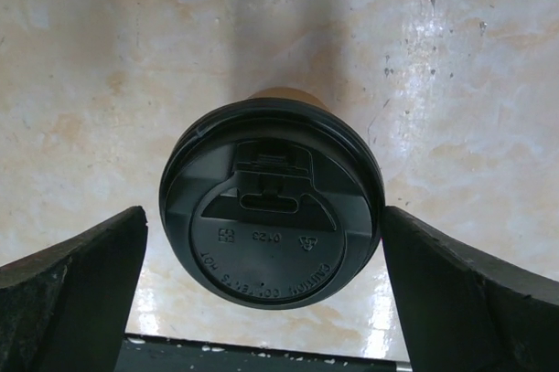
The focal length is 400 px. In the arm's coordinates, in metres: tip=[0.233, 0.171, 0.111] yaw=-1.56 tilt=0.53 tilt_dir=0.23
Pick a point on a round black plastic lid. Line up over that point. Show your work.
Round black plastic lid: at (272, 190)
Going straight down, the gripper lands at: (263, 213)
Error right in the picture ≈ 0.004 m
Error up in the picture ≈ 0.013 m
Picture right, in the arm's axes = (cos(yaw), sin(yaw)) = (cos(-1.56), sin(-1.56)) = (0.011, -1.000)
Picture up, in the arm's axes = (-sin(yaw), cos(yaw)) = (1.000, 0.011)
Move = error right × picture right + error up × picture up = 0.004 × (0.011, -1.000) + 0.013 × (1.000, 0.011) = (0.013, -0.004) m
Goal = tip + move = (0.233, 0.171) + (0.013, -0.004) = (0.246, 0.167) m
Length of the move = √(0.013² + (-0.004)²) = 0.014 m
Lined up already (within 0.02 m)? 0.014 < 0.02, so yes
